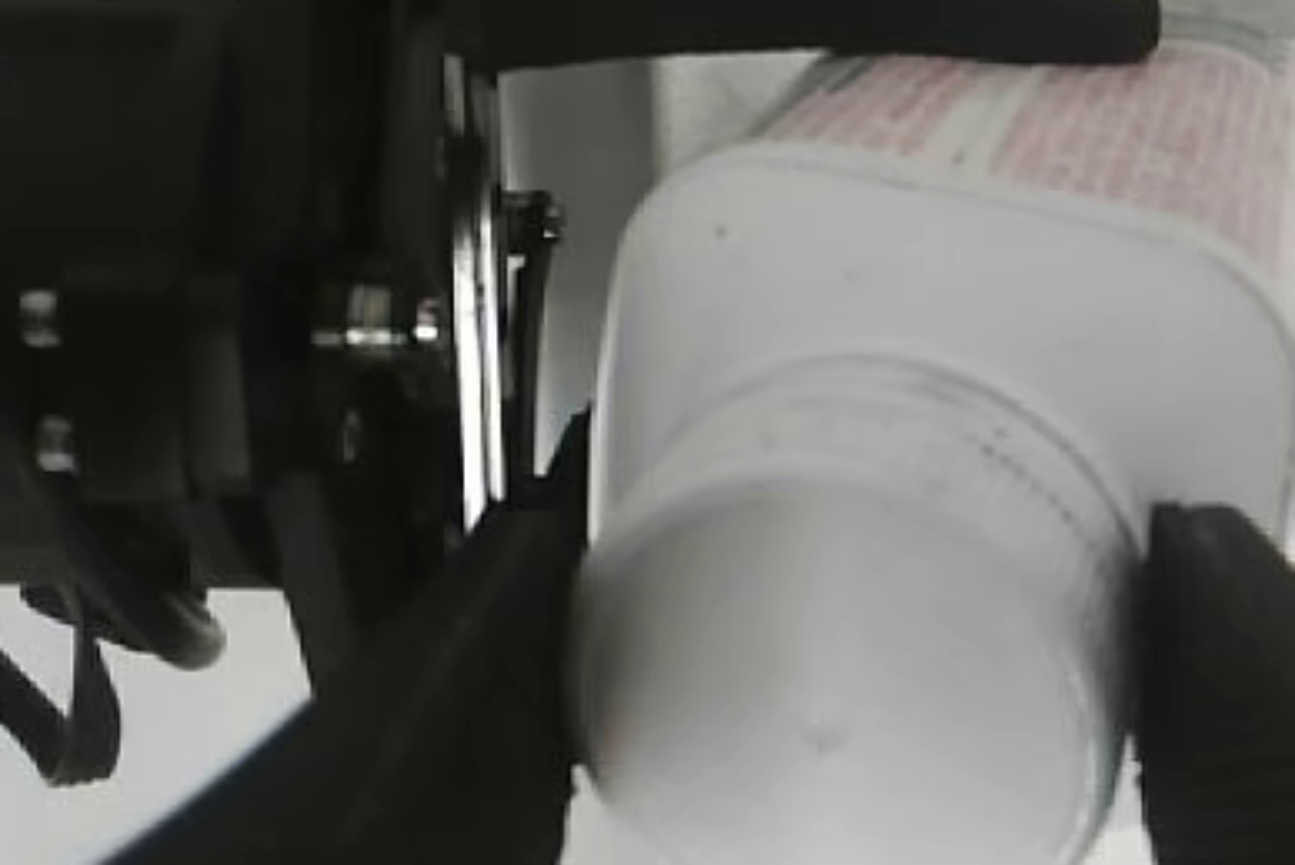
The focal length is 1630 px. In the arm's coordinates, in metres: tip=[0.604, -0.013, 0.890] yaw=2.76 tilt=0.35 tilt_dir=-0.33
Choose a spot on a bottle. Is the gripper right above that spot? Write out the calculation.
Bottle: at (972, 315)
Spot straight below the gripper: (863, 633)
Gap right in the image ≈ 0.006 m
Gap up in the image ≈ 0.024 m
Image right, in the arm's axes = (cos(yaw), sin(yaw)) = (cos(2.76), sin(2.76)) = (-0.928, 0.372)
Image up, in the arm's axes = (-sin(yaw), cos(yaw)) = (-0.372, -0.928)
Move = gap right × image right + gap up × image up = 0.006 × (-0.928, 0.372) + 0.024 × (-0.372, -0.928) = (-0.014, -0.020) m
Goal = tip + move = (0.604, -0.013) + (-0.014, -0.020) = (0.590, -0.033) m
Distance to move = √((-0.014)² + (-0.020)²) = 0.024 m
Lined up (within 0.02 m)? 0.024 ≥ 0.02, so no
